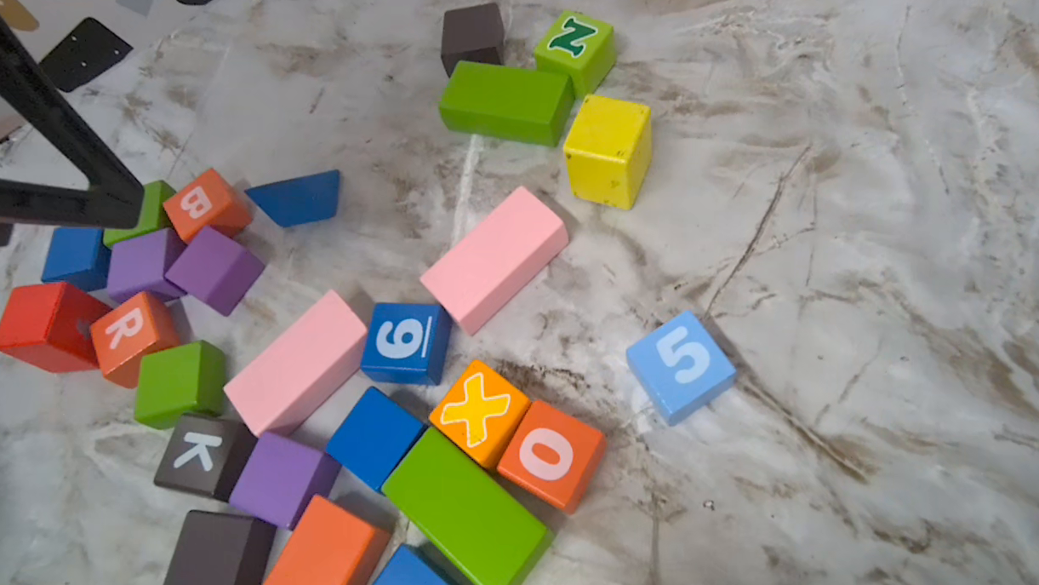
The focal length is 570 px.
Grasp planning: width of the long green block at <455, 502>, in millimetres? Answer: approximately 29 millimetres
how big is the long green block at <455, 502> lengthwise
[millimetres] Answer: approximately 60 millimetres
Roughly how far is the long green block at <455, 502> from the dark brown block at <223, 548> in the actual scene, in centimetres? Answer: approximately 9.0 centimetres
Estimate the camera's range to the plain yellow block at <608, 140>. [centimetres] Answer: approximately 23.3 centimetres
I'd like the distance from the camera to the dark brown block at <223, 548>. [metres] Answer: approximately 0.213 metres
